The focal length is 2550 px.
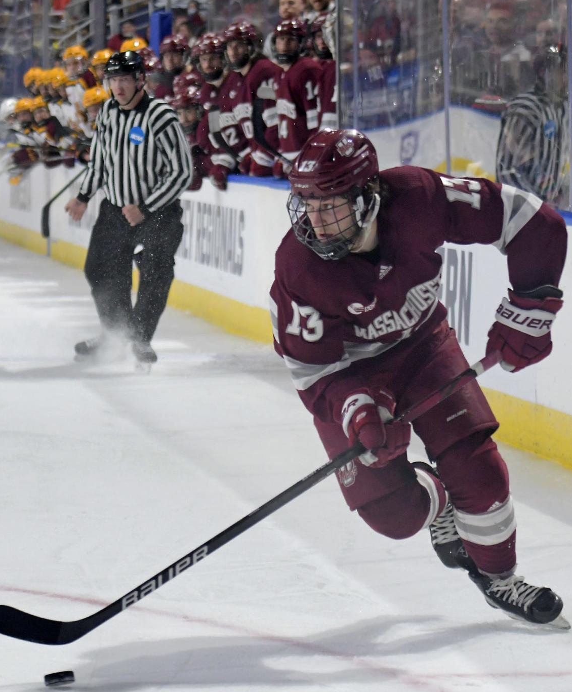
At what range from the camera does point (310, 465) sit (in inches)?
328

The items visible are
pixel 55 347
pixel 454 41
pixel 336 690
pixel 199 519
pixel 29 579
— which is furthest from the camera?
pixel 55 347

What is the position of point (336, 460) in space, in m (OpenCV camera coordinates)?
(0.10, 0.23, 5.15)

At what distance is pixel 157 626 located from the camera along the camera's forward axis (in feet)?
17.7

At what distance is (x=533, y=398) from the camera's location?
8564mm

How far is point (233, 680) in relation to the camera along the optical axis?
4801 millimetres

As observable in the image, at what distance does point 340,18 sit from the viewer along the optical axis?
12.0 metres

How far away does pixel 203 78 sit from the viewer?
14.1 m

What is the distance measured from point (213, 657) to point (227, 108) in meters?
8.94

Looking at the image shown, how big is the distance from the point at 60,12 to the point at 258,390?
45.9ft

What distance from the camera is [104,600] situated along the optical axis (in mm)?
5722

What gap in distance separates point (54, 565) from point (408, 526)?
3.98 feet

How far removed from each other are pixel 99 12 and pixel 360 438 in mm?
17524

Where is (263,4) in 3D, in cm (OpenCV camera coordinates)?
(-15, -228, 1701)

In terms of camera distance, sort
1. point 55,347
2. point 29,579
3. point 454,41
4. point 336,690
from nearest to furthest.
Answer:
1. point 336,690
2. point 29,579
3. point 454,41
4. point 55,347

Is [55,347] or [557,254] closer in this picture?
[557,254]

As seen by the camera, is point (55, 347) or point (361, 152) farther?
point (55, 347)

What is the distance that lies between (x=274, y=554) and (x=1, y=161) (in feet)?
60.8

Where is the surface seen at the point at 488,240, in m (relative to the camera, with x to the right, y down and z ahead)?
(0.41, -0.22, 5.24)

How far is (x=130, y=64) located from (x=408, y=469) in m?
5.74

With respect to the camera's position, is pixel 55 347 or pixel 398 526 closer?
pixel 398 526

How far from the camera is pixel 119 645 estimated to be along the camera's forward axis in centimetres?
518

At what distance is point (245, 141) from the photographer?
14.0 meters
